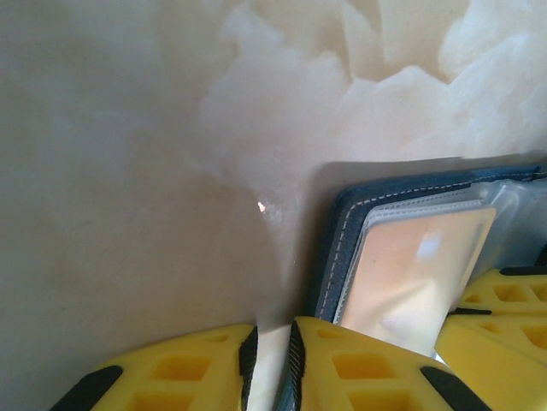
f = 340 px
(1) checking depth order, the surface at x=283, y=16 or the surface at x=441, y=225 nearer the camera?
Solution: The surface at x=283, y=16
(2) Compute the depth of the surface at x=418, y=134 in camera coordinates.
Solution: 3.5 inches
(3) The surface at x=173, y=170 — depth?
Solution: 2.3 inches
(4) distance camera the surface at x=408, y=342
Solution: 4.7 inches
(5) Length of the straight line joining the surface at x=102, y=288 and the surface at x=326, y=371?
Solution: 1.7 inches
